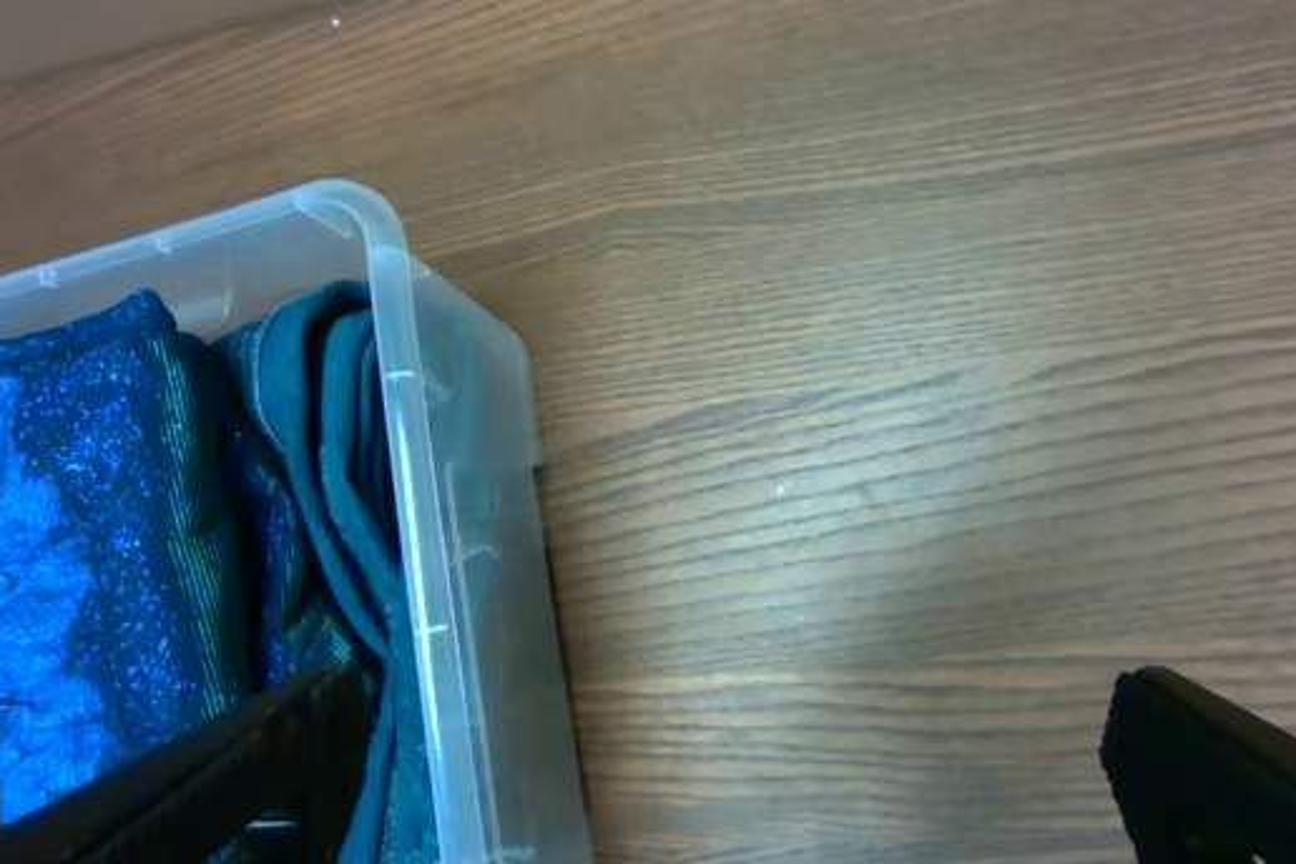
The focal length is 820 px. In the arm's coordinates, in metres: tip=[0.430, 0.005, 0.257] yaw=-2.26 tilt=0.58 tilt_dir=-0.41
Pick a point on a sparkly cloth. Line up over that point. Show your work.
Sparkly cloth: pixel (66, 538)
Where the gripper would land: (850, 566)
Error right in the picture ≈ -0.254 m
Error up in the picture ≈ 0.013 m
Picture right, in the arm's axes = (cos(yaw), sin(yaw)) = (cos(-2.26), sin(-2.26)) = (-0.636, -0.772)
Picture up, in the arm's axes = (-sin(yaw), cos(yaw)) = (0.772, -0.636)
Move = error right × picture right + error up × picture up = -0.254 × (-0.636, -0.772) + 0.013 × (0.772, -0.636) = (0.172, 0.188) m
Goal = tip + move = (0.430, 0.005) + (0.172, 0.188) = (0.602, 0.193) m
Distance to move = √(0.172² + 0.188²) = 0.255 m
Lined up before moving (within 0.02 m)? 0.255 ≥ 0.02, so no
